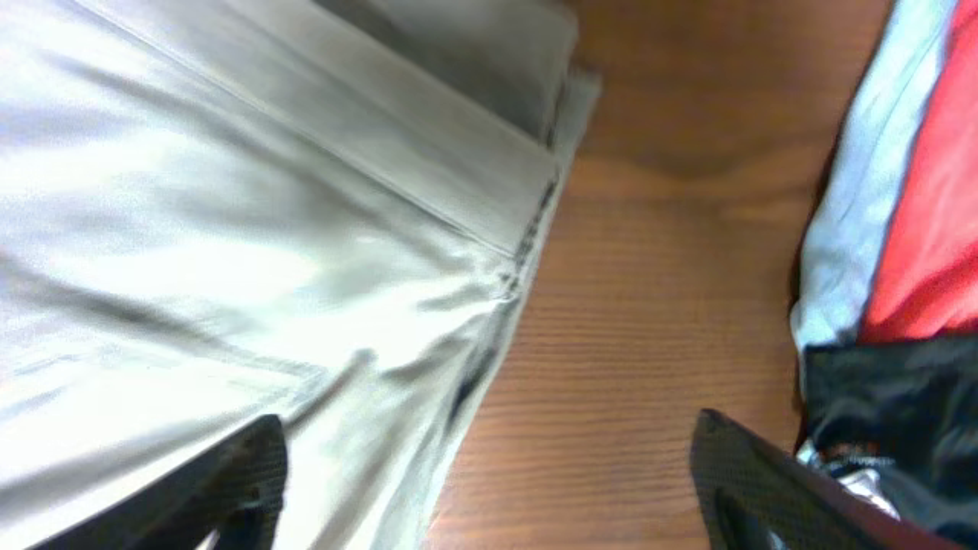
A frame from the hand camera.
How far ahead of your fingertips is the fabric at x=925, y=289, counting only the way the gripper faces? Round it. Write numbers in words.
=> Six inches
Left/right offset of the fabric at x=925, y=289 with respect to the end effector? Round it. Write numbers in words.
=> Right: eight inches
